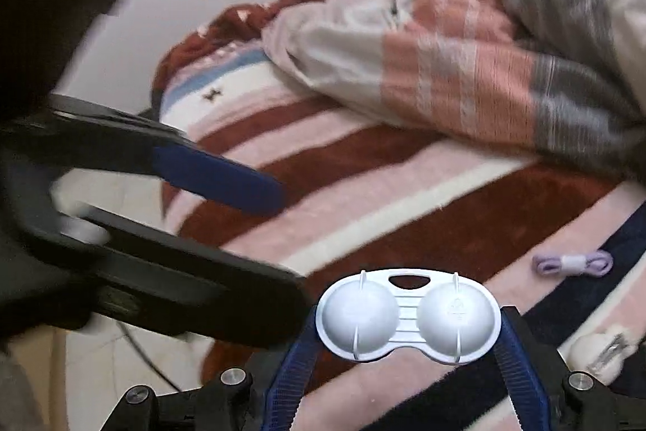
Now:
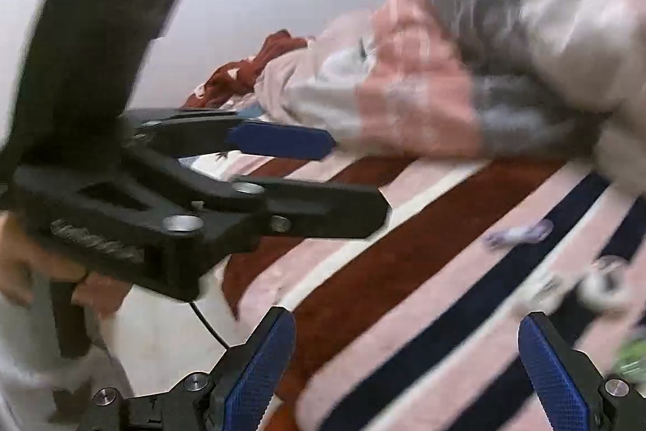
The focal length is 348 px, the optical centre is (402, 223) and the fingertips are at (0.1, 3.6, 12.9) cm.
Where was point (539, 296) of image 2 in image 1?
[604, 356]
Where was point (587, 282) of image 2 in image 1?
out of view
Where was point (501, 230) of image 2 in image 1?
[551, 252]
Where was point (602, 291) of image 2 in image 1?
out of view
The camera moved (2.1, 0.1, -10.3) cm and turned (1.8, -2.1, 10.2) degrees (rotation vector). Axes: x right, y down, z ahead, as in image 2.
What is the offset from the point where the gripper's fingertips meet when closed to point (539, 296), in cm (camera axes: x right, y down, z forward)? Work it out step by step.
Same point in image 1: (604, 356)
Lens distortion: too large to triangulate
Estimated depth ≈ 27.6 cm
Right of the camera ≈ 11.7 cm
Down from the camera ≈ 6.2 cm
Offset = (right, down, depth) − fingertips = (11.7, 6.2, 27.6) − (0.1, 3.6, 12.9) = (11.6, 2.6, 14.7) cm
Between the fingers? no
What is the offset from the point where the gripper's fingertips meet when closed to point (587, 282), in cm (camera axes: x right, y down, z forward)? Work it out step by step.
Same point in image 1: out of view, so can't triangulate
Estimated depth ≈ 25.6 cm
Right of the camera ≈ 15.3 cm
Down from the camera ≈ 4.9 cm
Offset = (right, down, depth) − fingertips = (15.3, 4.9, 25.6) − (0.1, 3.6, 12.9) = (15.2, 1.3, 12.7) cm
Between the fingers? no
